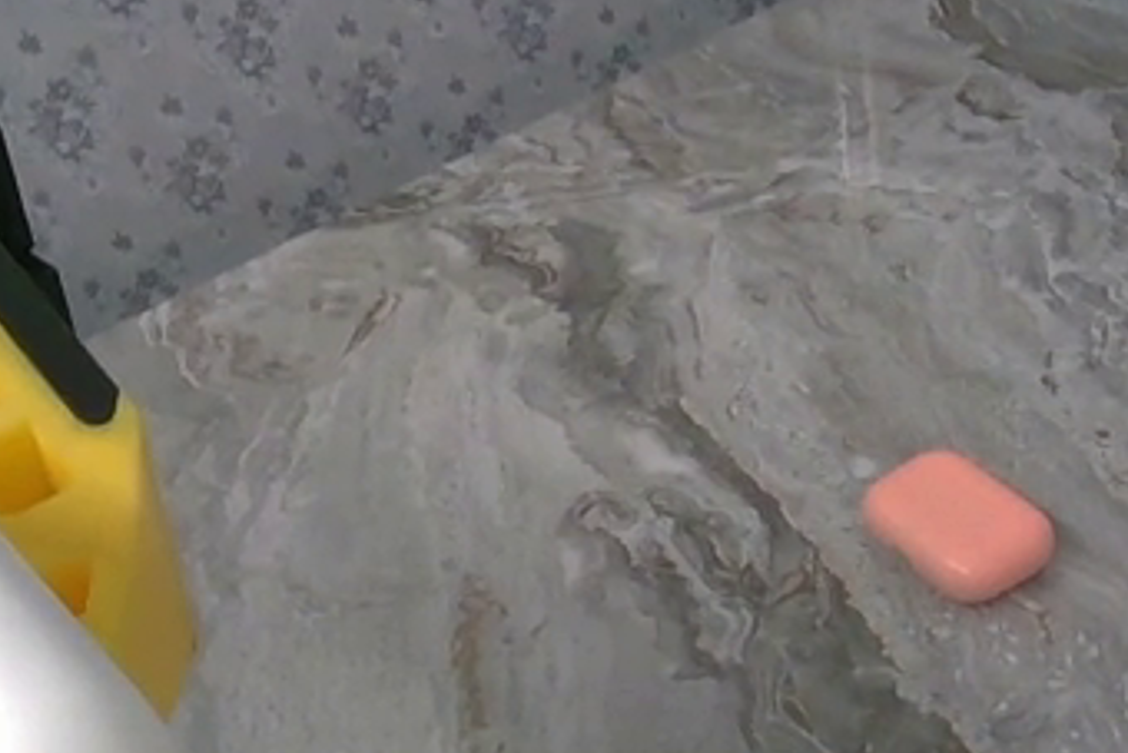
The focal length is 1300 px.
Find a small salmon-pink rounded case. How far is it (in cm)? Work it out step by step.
Location: (957, 525)
Edge pixels: (896, 467), (1025, 581)
Size in the image = √((1025 - 896)² + (581 - 467)²) = 172 px
Actual size ≈ 5.7 cm
Distance = focal length × actual size / size in the image = 1300 × 5.7 / 172 = 43.1 cm
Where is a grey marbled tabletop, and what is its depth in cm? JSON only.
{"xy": [645, 320], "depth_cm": 59.8}
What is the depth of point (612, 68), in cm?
88.1
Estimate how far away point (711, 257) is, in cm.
62.3
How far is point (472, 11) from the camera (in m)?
0.815
